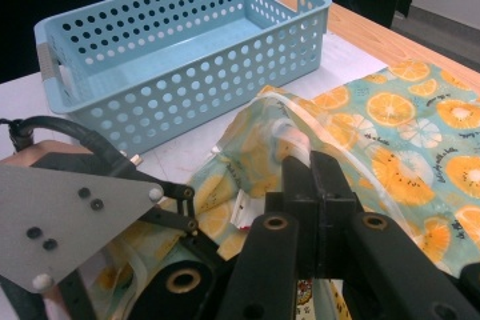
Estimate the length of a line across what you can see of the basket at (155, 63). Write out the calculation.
True size: about 26.3 cm
Edges: (43, 76), (299, 76)
Size in pixels = 299 - 43 = 256 px
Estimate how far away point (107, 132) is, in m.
0.268
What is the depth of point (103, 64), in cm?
40.6
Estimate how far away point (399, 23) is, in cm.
171.5
